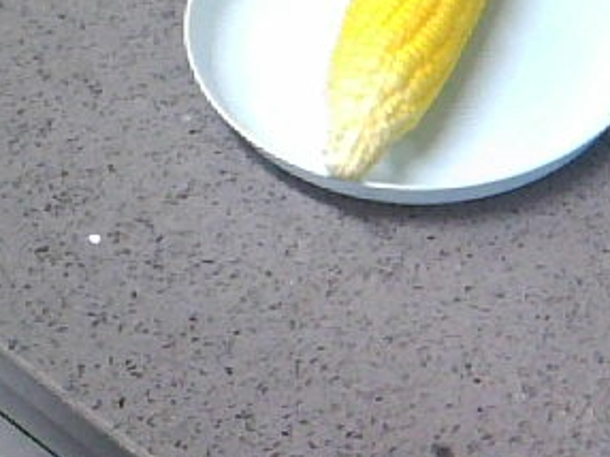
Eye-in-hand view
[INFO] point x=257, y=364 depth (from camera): 34.7 cm.
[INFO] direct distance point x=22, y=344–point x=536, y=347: 17.0 cm.
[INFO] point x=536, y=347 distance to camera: 34.0 cm.
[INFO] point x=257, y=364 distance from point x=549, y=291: 10.2 cm.
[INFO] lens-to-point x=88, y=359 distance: 35.4 cm.
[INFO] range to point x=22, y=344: 36.0 cm.
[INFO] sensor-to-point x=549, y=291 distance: 35.3 cm.
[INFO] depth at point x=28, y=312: 36.8 cm.
